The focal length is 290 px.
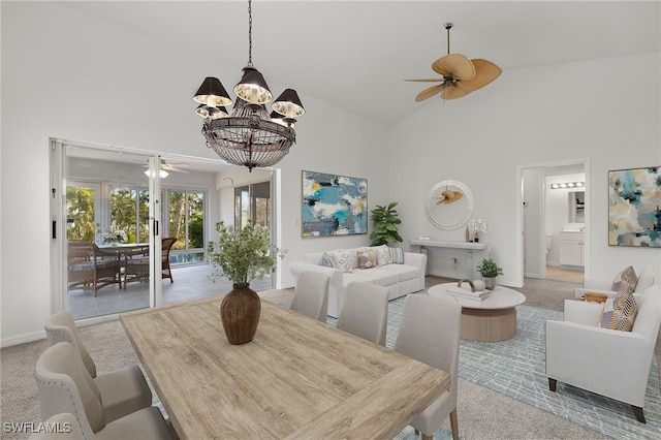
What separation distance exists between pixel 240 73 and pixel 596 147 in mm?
6048

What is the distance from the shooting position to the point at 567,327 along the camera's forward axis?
213 cm

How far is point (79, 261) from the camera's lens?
3.75 meters

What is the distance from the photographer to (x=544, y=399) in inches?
85.4

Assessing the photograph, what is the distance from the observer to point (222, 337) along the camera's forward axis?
158 centimetres

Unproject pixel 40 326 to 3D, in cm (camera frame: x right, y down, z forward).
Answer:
(-330, 122, 336)

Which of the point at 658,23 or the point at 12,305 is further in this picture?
the point at 658,23

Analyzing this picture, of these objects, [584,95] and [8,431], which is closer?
[8,431]

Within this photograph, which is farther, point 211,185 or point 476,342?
point 211,185

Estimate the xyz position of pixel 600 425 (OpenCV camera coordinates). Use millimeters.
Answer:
(1730, 1313, 1888)

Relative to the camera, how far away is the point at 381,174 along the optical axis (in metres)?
7.57

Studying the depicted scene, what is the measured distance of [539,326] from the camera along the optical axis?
355 cm

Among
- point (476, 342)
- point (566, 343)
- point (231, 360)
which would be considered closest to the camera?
point (231, 360)

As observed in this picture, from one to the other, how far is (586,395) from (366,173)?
5.62m

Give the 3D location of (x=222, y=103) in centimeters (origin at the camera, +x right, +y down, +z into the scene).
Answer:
(-81, -87, 221)

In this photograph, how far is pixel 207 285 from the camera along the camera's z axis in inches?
236

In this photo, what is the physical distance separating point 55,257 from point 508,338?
208 inches

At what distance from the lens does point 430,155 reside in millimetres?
6855

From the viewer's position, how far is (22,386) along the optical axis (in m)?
2.36

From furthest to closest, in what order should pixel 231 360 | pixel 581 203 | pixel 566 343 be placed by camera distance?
1. pixel 581 203
2. pixel 566 343
3. pixel 231 360

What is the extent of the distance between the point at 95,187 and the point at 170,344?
3412mm

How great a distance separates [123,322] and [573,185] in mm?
9593

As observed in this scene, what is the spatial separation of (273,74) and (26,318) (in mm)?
4649
